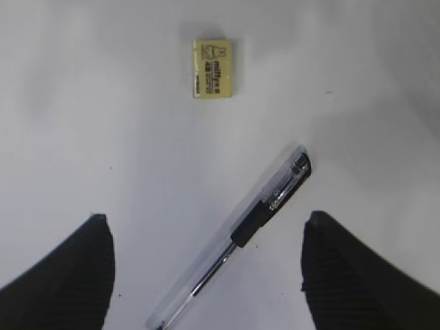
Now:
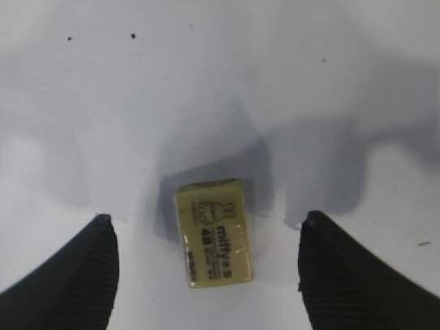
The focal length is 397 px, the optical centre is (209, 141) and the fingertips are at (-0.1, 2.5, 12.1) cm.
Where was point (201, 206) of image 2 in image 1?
[206, 47]
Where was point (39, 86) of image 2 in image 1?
out of view
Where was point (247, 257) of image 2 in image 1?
[229, 82]
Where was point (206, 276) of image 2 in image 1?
[205, 91]
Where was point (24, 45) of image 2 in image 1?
out of view
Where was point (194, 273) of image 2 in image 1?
[198, 89]
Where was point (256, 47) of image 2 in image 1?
out of view
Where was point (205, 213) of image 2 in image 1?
[208, 52]
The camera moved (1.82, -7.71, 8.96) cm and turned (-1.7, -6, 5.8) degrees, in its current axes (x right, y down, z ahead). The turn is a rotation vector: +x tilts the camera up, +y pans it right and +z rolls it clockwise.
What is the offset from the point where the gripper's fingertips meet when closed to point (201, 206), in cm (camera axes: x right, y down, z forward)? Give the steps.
Match in image 1: (206, 47)
Lens distortion: small
With the camera's turn undone = (206, 47) rotated by (1.7, 6, -5.8) degrees = (238, 33)
Parallax in y = 33 - 206 = -173 px
Pixels from centre = 33 - 141 = -108 px
Depth = (focal length * move down - pixels from centre * move ahead) / parallax = (397 * (-7.71) - (-108) * 8.96) / (-173) = (-3060.87 - (-967.68)) / (-173) = -2093.19 / (-173) = 12.1 cm
Right of the camera = (x - centre x) * depth / focal length = (201 - 209) * 12.1 / 397 = -0.2 cm
Down from the camera = (y - centre y) * depth / focal length = (206 - 141) * 12.1 / 397 = 2.0 cm
From the fingertips = (right, down, depth) - fingertips = (-0.2, 2.0, 12.1) - (-0.1, 2.5, 12.1) = (-0.1, -0.5, 0.0) cm
Would closing now pinch that exact spot? yes
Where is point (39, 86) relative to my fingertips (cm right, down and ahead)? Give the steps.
Match in image 1: out of view, so can't triangulate
Estimated depth ≈ 13.1 cm
Right of the camera = (x - centre x) * depth / focal length = (39 - 209) * 13.1 / 397 = -5.6 cm
Down from the camera = (y - centre y) * depth / focal length = (86 - 141) * 13.1 / 397 = -1.8 cm
From the fingertips = (right, down, depth) - fingertips = (-5.6, -1.8, 13.1) - (-0.1, 2.5, 12.1) = (-5.5, -4.3, 1.0) cm
Would closing now pinch that exact spot? no
